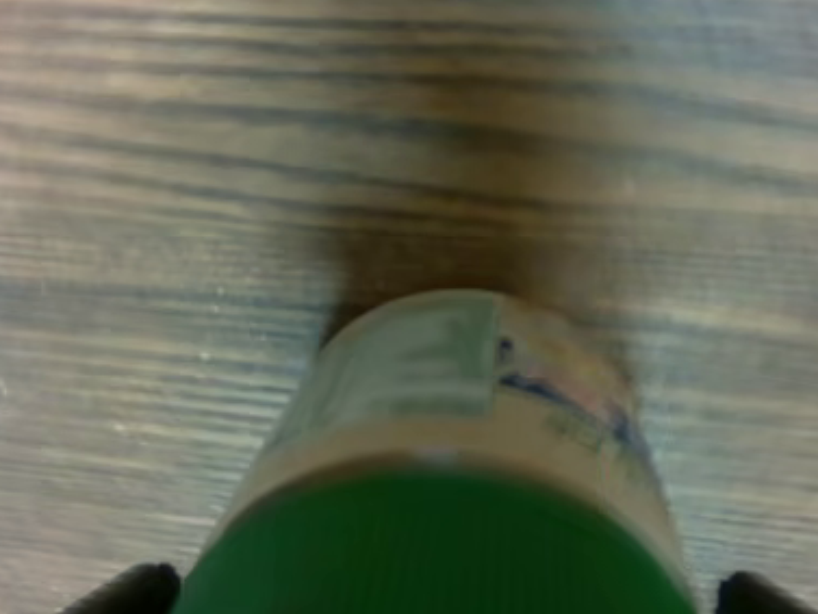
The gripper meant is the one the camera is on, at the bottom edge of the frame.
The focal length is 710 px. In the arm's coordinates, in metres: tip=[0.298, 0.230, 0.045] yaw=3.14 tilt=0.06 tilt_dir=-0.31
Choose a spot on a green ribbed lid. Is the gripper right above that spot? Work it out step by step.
Green ribbed lid: pixel (422, 602)
Spot straight below the gripper: (468, 416)
Offset right in the picture ≈ 0.000 m
Offset up in the picture ≈ 0.024 m (measured in the arm's xy plane; from this camera angle, the point appears below the landing spot)
Picture right, in the arm's axes = (cos(yaw), sin(yaw)) = (cos(3.14), sin(3.14)) = (-1.000, 0.002)
Picture up, in the arm's axes = (-sin(yaw), cos(yaw)) = (-0.002, -1.000)
Move = offset right · picture right + offset up · picture up = 0.000 · (-1.000, 0.002) + 0.024 · (-0.002, -1.000) = (0.000, -0.024) m
New position = tip + move = (0.298, 0.230) + (0.000, -0.024) = (0.298, 0.206) m
Distance to move = √(0.000² + (-0.024)²) = 0.024 m
Lined up (within 0.02 m)? 0.024 ≥ 0.02, so no
